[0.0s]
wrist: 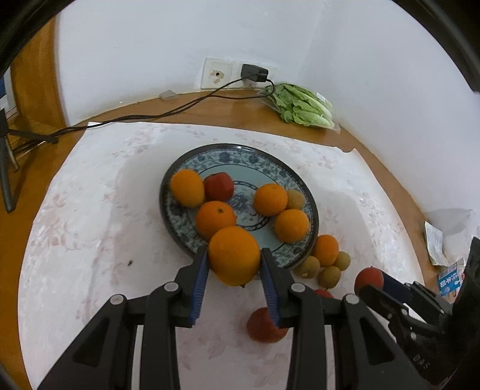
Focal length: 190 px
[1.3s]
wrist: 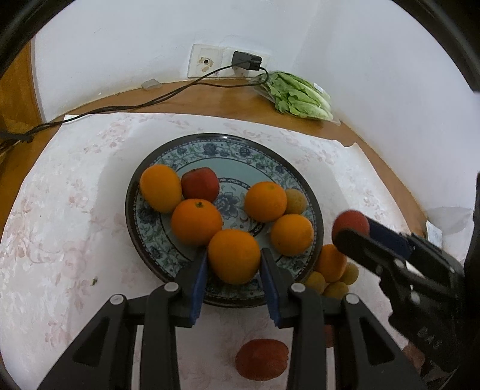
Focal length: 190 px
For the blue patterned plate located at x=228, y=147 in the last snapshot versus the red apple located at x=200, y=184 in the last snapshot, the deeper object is the blue patterned plate.
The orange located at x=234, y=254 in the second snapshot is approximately 3.1 cm in width.
